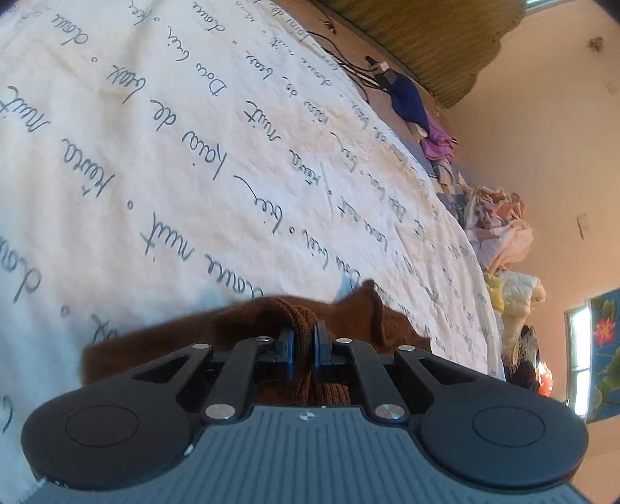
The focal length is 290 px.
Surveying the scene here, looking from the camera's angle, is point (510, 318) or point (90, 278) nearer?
point (90, 278)

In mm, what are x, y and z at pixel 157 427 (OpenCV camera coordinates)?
(-32, 37, 50)

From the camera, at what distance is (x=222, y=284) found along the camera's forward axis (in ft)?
0.582

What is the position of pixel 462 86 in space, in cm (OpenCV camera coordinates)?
(101.2, -112.3, 141.0)

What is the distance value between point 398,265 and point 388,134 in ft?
0.600

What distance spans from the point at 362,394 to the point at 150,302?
0.122m

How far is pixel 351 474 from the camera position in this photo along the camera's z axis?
41 mm

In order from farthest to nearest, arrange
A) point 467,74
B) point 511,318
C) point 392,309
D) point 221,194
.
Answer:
point 467,74, point 511,318, point 392,309, point 221,194

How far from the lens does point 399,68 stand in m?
1.044

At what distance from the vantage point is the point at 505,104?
146.7cm

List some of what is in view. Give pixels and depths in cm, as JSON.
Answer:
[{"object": "white script-printed quilt", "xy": [174, 163], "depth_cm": 16.3}, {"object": "brown knit garment", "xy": [364, 321], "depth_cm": 25.4}]

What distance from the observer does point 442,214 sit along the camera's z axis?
18.58 inches

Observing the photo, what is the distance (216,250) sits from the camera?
0.179 metres

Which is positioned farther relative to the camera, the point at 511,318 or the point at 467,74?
the point at 467,74

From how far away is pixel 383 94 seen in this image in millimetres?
696

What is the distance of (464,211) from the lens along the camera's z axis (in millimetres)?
922

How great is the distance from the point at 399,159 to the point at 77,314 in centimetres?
39.9

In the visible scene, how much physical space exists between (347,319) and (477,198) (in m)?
0.974
